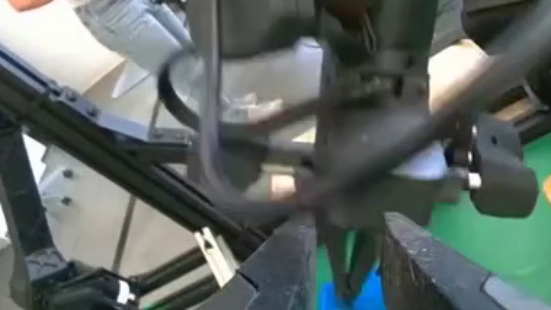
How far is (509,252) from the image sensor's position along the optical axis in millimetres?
375

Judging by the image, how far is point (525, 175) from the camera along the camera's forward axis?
24.2 cm

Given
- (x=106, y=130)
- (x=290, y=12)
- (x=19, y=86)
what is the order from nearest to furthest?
1. (x=290, y=12)
2. (x=19, y=86)
3. (x=106, y=130)

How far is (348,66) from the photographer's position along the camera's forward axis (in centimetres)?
22.4

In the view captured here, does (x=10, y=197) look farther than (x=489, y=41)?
Yes

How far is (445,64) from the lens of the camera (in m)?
0.543

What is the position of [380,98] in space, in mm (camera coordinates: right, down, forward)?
(50, -27, 224)

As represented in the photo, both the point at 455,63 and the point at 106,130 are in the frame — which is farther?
the point at 455,63

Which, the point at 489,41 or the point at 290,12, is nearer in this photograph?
the point at 290,12

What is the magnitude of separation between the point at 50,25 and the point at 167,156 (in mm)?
3490

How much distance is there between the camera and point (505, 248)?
0.381m

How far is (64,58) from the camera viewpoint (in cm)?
365.0

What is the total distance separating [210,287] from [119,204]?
2353 millimetres

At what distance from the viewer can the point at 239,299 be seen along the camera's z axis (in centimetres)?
6.7

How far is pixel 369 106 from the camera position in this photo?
0.226 meters

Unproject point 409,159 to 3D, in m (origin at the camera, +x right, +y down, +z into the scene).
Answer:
(0.058, 0.002, 0.200)

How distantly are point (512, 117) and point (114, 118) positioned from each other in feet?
1.193

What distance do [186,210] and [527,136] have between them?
1.078ft

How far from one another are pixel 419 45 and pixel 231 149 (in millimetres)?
105

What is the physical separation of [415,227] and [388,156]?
0.111 m

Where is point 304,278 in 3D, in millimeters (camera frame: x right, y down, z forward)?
(5, 20, 75)

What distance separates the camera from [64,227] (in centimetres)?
311.9

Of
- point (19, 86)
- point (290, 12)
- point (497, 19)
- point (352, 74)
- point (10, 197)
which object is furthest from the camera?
point (10, 197)
